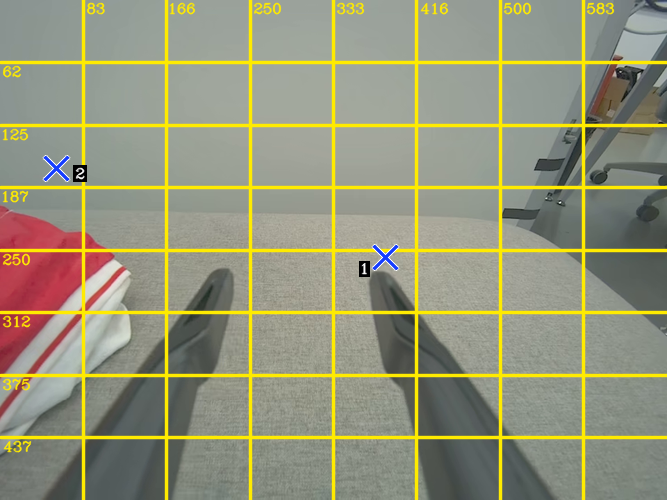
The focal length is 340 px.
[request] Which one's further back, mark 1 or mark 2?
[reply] mark 2
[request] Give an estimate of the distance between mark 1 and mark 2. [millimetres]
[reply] 545
